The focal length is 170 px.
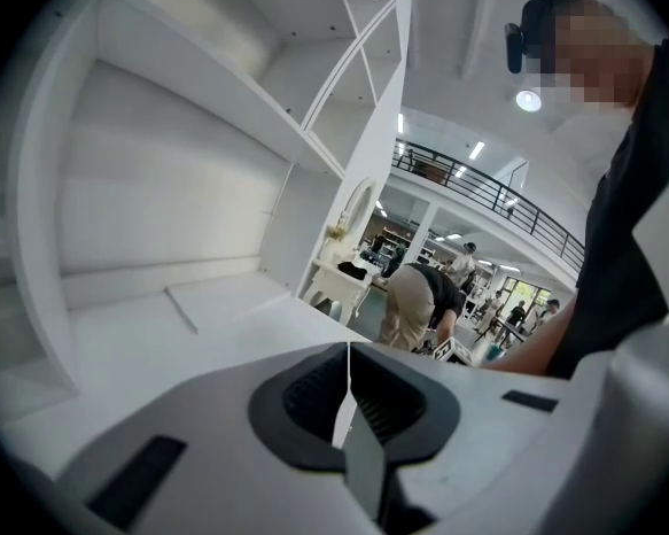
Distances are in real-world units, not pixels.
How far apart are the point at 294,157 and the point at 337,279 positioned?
93.4 centimetres

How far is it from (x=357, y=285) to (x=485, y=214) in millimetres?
4009

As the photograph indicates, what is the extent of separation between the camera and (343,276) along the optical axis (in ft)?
4.233

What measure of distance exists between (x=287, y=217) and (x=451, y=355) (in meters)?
0.694

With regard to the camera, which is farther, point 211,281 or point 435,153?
point 435,153

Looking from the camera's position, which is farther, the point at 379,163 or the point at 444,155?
the point at 444,155

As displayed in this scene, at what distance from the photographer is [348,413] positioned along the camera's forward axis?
1.115ft

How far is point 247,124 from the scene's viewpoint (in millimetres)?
331

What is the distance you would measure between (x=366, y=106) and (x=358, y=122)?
0.078 m

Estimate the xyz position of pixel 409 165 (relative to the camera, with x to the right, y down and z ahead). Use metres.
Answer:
(1.858, -2.570, 3.739)

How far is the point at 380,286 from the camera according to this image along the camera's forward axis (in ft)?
5.622

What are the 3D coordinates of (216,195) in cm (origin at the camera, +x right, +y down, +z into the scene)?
(-36.0, -21.4, 45.0)

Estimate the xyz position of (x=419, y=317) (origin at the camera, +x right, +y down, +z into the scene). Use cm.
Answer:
(65.2, 39.2, 122.4)

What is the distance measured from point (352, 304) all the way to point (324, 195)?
89.7cm

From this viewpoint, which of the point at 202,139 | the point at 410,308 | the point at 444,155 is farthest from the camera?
the point at 444,155

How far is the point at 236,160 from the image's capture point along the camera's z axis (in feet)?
1.448

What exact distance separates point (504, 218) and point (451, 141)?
8.793 feet

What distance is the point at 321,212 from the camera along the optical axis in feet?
2.051

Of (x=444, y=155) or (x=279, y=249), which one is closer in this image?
(x=279, y=249)

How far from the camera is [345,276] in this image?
4.224ft

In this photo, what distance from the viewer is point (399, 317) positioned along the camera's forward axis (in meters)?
1.345

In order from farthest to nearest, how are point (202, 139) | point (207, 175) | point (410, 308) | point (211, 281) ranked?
1. point (410, 308)
2. point (211, 281)
3. point (207, 175)
4. point (202, 139)

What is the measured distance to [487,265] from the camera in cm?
436.8
